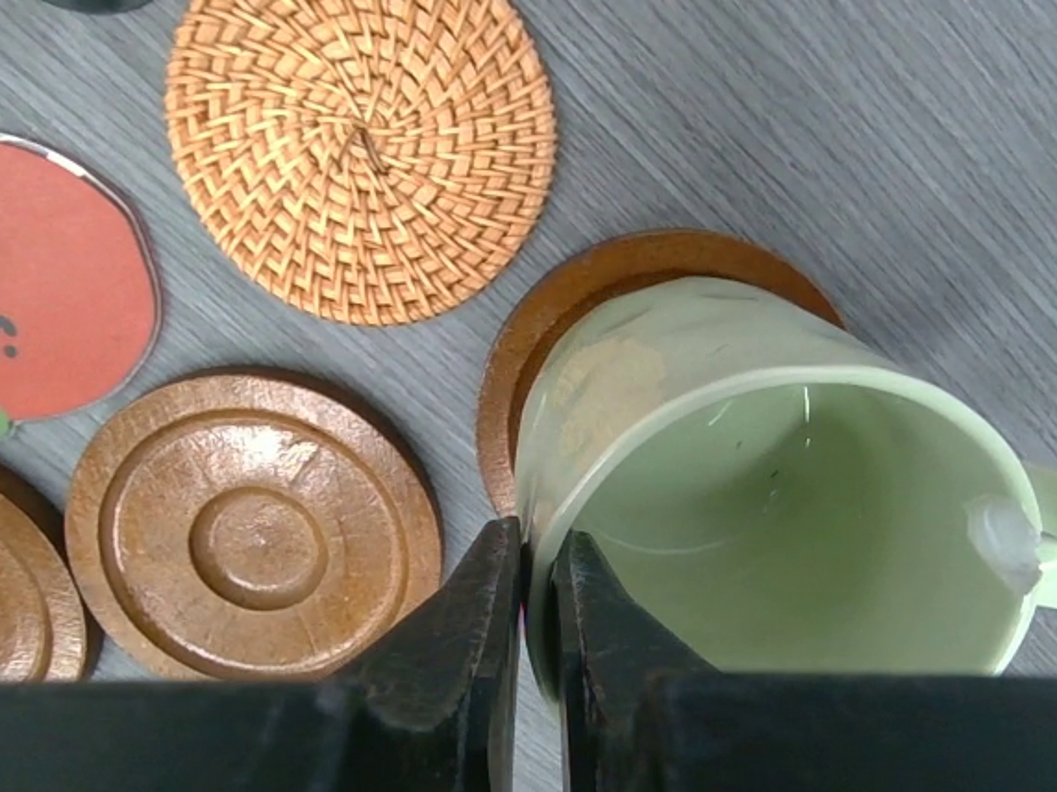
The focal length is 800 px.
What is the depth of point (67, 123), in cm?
20.6
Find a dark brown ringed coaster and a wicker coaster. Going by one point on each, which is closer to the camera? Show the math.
Dark brown ringed coaster: at (256, 554), depth ≈ 24.0 cm
Wicker coaster: at (360, 110), depth ≈ 20.1 cm
Compare the depths: 20.1 < 24.0
Closer: wicker coaster
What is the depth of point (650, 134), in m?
0.21
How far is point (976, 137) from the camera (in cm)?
21.2
